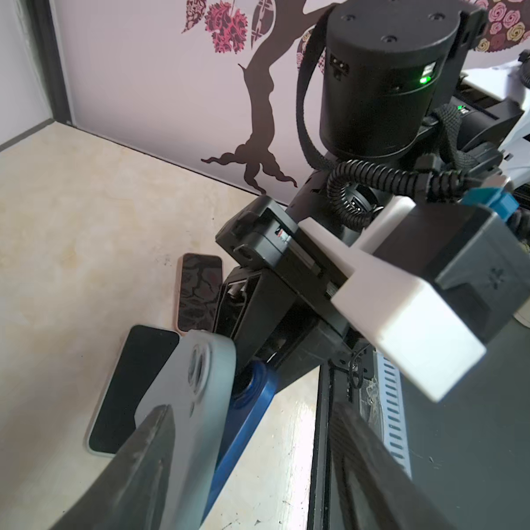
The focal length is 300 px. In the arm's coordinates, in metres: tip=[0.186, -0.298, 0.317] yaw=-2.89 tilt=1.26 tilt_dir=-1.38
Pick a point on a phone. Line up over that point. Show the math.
Phone: pixel (150, 345)
Where the gripper would land: (233, 452)
Gap right in the picture ≈ -0.083 m
Gap up in the picture ≈ 0.174 m
Picture right, in the arm's axes = (cos(yaw), sin(yaw)) = (cos(-2.89), sin(-2.89)) = (-0.969, -0.249)
Picture up, in the arm's axes = (-sin(yaw), cos(yaw)) = (0.249, -0.969)
Move = gap right × picture right + gap up × picture up = -0.083 × (-0.969, -0.249) + 0.174 × (0.249, -0.969) = (0.124, -0.148) m
Goal = tip + move = (0.186, -0.298) + (0.124, -0.148) = (0.310, -0.446) m
Length of the move = √(0.124² + (-0.148)²) = 0.193 m
Lined up before moving (within 0.02 m)? 0.193 ≥ 0.02, so no
